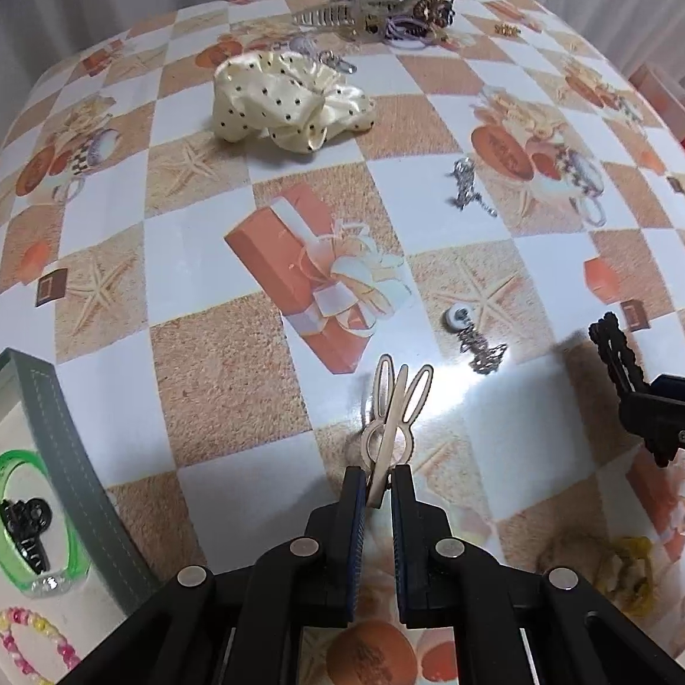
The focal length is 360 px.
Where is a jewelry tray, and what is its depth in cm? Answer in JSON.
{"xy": [121, 583], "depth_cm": 10.0}
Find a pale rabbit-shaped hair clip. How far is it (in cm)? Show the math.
Position in the image: (393, 412)
Edge pixels: (371, 506), (406, 364)
Span in the image = √((406 - 371)² + (506 - 364)²) = 146 px
True span ≈ 5.9 cm
Depth = focal length × true span / span in the image = 360 × 5.9 / 146 = 14.5 cm
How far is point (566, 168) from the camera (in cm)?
20.3
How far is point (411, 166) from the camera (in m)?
0.182
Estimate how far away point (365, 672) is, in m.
0.132
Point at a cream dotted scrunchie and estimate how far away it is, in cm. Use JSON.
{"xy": [285, 92], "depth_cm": 13.1}
